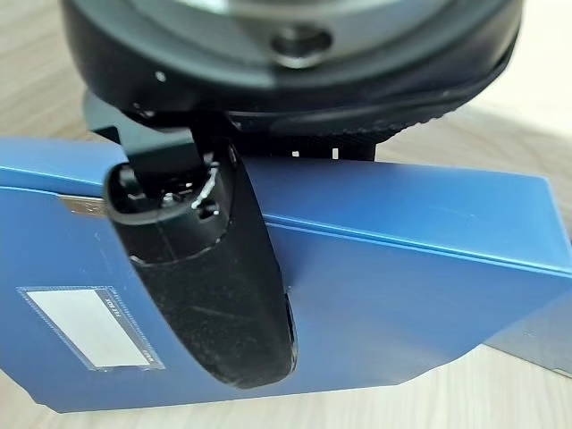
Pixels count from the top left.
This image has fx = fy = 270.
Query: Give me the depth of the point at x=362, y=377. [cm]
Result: Roughly 16.3 centimetres.
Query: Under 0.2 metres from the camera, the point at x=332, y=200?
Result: Yes
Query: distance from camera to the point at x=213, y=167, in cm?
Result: The point at x=213, y=167 sits about 5.7 centimetres away.
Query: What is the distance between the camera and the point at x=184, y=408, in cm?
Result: Maybe 21.5 centimetres.
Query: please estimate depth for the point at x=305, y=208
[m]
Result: Its depth is about 0.087 metres.
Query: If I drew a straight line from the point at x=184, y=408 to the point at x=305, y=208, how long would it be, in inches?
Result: That's roughly 8.6 inches.
